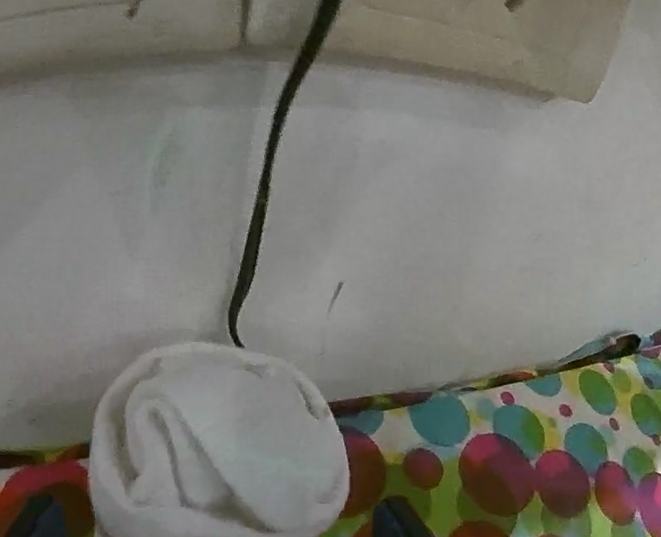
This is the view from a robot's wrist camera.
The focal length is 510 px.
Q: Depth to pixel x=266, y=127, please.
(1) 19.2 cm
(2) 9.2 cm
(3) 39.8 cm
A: (2)
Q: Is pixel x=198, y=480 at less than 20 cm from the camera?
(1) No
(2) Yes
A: (2)
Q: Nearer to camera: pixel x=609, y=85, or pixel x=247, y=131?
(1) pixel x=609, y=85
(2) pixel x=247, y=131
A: (2)
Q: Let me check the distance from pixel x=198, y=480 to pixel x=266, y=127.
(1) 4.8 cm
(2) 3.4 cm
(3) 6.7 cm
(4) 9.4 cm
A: (3)
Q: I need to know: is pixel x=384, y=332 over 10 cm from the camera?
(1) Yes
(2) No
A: (1)
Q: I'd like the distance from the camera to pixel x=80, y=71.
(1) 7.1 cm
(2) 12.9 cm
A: (1)
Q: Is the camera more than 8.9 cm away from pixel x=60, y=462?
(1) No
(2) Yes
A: (2)
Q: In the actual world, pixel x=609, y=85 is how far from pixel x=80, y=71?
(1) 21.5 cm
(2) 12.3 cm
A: (2)
